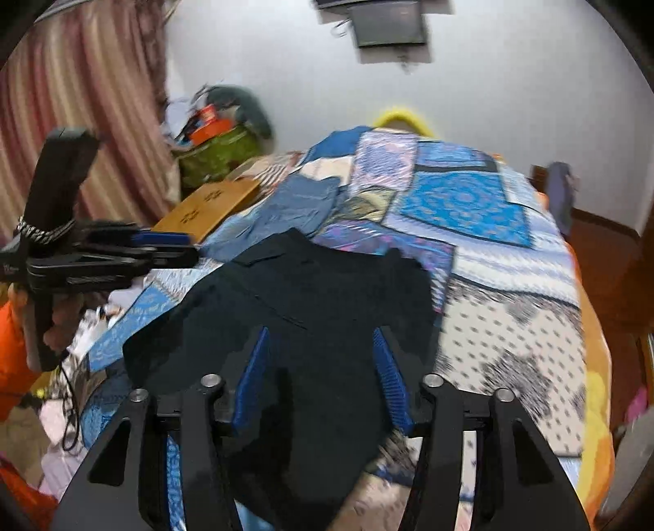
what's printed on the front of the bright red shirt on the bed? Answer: the shirt is black, and no print is visible
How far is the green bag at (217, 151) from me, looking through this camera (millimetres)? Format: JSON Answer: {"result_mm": 1367}
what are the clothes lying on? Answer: a bed with a patchwork cover
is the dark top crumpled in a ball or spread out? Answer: spread out fairly flat
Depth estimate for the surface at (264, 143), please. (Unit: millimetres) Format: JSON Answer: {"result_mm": 1684}
